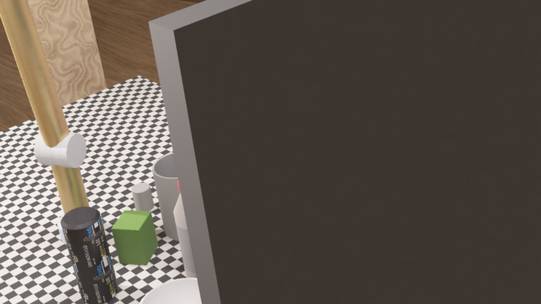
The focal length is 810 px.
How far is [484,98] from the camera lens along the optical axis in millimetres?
547

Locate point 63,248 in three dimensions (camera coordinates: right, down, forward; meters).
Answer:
(-0.321, 0.149, 1.263)

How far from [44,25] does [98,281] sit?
4.270ft

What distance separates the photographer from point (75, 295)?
1156mm

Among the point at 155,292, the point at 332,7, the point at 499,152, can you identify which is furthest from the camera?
the point at 155,292

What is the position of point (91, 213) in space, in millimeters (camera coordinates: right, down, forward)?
(-239, 83, 1088)

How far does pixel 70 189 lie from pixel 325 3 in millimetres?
880

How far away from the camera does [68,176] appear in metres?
1.214

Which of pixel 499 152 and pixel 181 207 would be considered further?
pixel 181 207

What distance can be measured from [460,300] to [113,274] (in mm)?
636

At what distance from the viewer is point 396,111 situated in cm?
48.7

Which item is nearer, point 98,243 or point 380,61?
point 380,61

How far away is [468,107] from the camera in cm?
53.7

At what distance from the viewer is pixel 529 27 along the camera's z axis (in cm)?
55.7

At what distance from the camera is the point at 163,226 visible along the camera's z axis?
126.3cm

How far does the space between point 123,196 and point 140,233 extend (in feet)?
0.721

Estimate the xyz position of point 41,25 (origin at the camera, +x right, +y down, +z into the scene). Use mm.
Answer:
(-627, -348, 2229)

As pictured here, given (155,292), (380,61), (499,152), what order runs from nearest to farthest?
1. (380,61)
2. (499,152)
3. (155,292)

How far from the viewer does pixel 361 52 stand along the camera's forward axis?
17.69 inches

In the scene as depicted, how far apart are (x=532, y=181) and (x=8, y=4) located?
72.9 centimetres

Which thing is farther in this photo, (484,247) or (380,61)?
(484,247)

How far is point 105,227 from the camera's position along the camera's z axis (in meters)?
1.303

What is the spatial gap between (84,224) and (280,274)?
656mm
